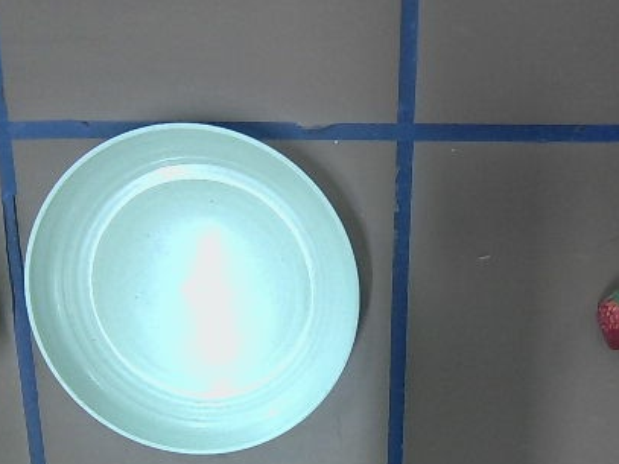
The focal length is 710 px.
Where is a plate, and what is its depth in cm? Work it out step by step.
Position in the image: (192, 279)
Edge pixels: (26, 288), (358, 288)
Span in pixels = 358 − 26 = 332 px
True span ≈ 19.5 cm
Distance = focal length × true span / span in pixels = 710 × 19.5 / 332 = 41.7 cm
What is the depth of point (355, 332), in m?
0.43
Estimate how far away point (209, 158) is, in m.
0.41
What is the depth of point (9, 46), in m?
0.41
